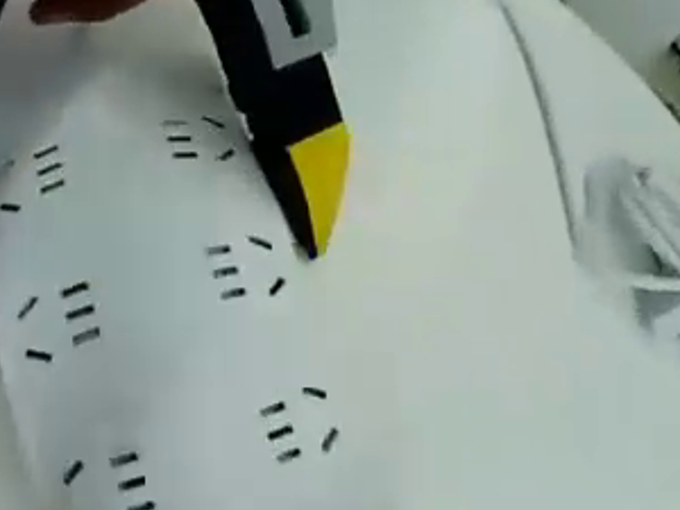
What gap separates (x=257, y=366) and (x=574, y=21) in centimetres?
44.6

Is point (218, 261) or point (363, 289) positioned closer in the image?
point (218, 261)

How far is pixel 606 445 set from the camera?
197mm

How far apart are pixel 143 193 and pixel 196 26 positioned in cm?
11.4

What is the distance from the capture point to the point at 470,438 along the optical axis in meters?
0.167

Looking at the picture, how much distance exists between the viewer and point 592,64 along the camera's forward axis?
13.82 inches

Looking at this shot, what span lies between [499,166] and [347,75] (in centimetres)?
8.5

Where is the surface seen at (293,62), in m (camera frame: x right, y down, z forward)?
(-0.011, -0.055, 0.128)

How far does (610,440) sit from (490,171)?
0.474ft

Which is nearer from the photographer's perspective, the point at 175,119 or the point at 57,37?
the point at 175,119

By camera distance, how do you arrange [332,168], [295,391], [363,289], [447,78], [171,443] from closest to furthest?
[171,443], [295,391], [332,168], [363,289], [447,78]

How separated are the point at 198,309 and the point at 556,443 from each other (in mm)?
162

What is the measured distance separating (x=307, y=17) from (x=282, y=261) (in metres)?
0.072

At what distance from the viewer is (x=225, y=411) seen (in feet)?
0.360

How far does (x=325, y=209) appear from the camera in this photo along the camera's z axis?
15.3 cm

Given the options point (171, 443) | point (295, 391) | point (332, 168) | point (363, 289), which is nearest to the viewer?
point (171, 443)

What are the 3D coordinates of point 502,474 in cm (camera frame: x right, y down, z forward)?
(6.7, 8.2, 16.7)

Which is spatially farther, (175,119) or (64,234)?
(175,119)

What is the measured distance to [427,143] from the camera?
21.5cm

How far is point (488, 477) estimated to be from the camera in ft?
0.538

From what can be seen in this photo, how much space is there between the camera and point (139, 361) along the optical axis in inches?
4.16

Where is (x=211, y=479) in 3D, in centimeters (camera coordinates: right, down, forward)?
(-3.0, 5.3, 10.2)

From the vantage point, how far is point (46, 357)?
99 mm
